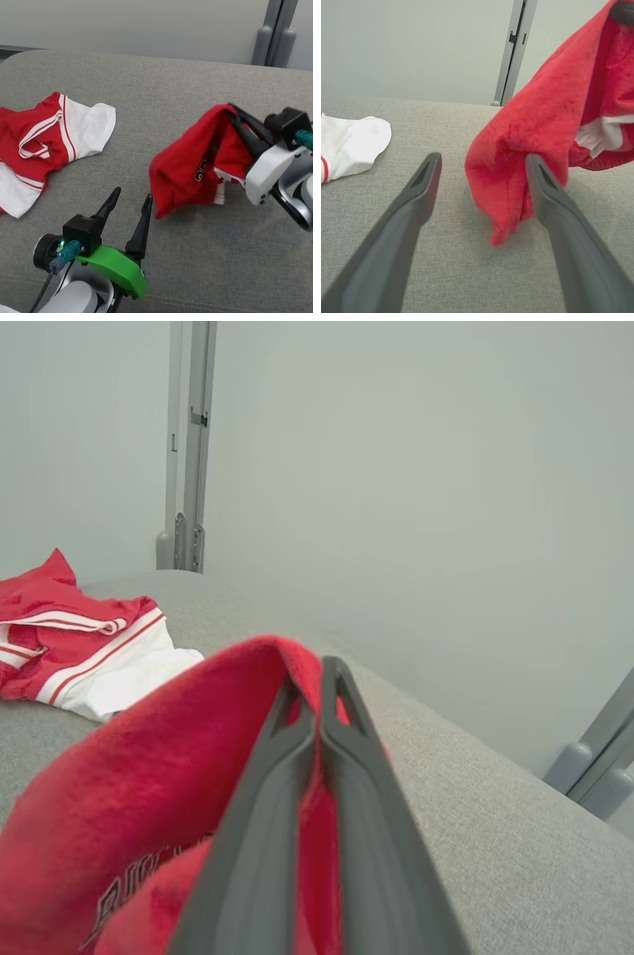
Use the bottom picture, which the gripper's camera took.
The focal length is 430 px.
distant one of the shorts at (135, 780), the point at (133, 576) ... The point at (133, 576)
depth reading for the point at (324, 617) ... 93 cm
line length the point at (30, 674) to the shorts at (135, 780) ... 30 cm
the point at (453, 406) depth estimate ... 65 cm
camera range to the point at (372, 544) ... 81 cm
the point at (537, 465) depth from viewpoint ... 61 cm
